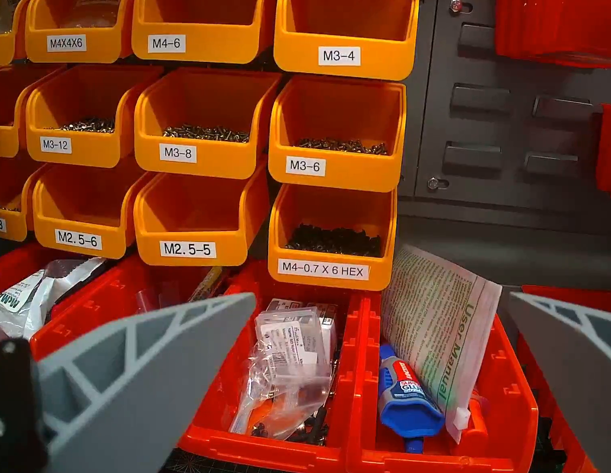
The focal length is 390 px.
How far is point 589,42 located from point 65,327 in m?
0.354

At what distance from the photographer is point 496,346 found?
25.4 centimetres

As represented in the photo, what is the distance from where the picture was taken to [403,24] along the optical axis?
0.908 feet

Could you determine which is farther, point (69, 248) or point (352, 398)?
point (69, 248)

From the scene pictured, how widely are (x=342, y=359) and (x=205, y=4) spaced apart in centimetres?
29.1

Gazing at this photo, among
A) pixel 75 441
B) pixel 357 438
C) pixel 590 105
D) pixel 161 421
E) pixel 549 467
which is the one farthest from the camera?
pixel 549 467

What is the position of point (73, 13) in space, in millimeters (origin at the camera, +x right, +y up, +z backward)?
(-198, 179, -302)

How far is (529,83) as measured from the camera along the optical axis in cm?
28.5

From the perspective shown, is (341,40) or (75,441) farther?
(341,40)

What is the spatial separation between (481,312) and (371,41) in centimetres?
17.9

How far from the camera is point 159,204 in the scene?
0.332 meters

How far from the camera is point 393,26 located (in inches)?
11.08

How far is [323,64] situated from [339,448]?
0.757 feet

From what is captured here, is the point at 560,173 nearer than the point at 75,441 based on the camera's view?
No

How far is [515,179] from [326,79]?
0.609ft

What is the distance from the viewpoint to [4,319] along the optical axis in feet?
0.900

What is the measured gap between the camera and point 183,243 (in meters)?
0.303

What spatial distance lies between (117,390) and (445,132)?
0.308 m

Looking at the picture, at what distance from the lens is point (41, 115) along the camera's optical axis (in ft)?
1.012

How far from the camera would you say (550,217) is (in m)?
0.322

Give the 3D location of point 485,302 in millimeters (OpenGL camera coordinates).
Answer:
(103, -40, -217)

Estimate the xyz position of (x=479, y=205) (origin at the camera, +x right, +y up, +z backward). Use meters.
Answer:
(0.155, 0.025, -0.332)

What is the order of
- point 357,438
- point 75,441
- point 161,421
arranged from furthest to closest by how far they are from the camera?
point 357,438
point 161,421
point 75,441
